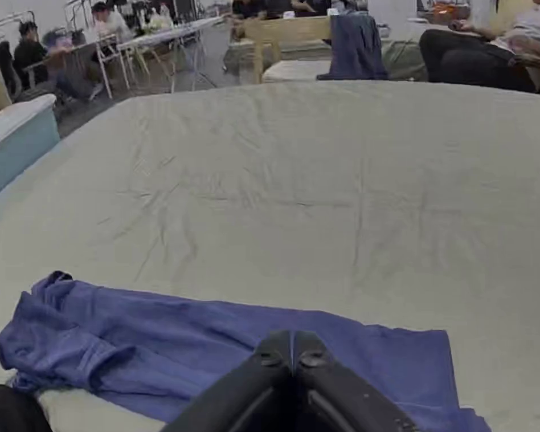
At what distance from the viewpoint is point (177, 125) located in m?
0.905

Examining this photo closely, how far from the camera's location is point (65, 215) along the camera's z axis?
2.030 ft

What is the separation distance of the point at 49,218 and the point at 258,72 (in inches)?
45.49

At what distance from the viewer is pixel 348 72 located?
1112 millimetres

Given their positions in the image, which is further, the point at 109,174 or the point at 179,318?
the point at 109,174

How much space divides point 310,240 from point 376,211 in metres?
0.122

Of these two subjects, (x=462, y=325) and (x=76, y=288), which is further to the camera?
(x=76, y=288)

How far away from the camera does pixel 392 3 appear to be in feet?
16.567

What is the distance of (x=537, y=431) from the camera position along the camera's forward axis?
0.642ft

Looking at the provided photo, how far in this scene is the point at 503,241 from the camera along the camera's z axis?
1.282 feet

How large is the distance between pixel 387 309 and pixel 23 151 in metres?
1.092

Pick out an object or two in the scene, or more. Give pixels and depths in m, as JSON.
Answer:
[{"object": "shirt", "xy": [193, 342], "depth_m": 0.346}]

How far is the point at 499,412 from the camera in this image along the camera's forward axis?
0.227m

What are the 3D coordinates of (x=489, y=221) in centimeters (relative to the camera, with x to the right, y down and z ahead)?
(34.1, 1.3, 42.9)

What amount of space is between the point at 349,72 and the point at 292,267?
94.9 centimetres

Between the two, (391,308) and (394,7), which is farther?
(394,7)

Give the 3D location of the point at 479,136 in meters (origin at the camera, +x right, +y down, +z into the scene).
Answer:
(0.492, -0.183, 0.640)

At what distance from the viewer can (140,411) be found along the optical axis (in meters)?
0.292
